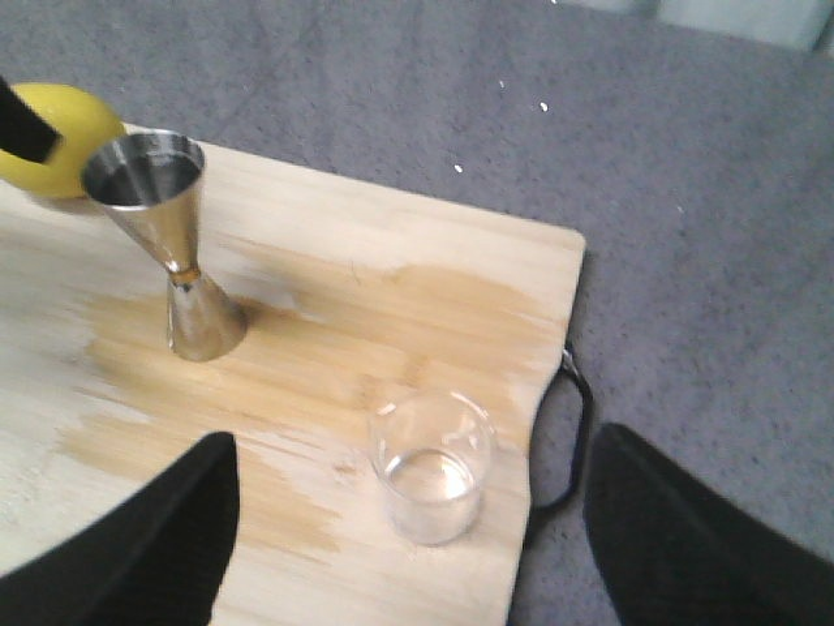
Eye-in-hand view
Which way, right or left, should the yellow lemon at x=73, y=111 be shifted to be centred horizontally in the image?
right
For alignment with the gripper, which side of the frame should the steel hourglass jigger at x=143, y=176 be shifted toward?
right
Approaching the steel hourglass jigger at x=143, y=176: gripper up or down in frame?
up
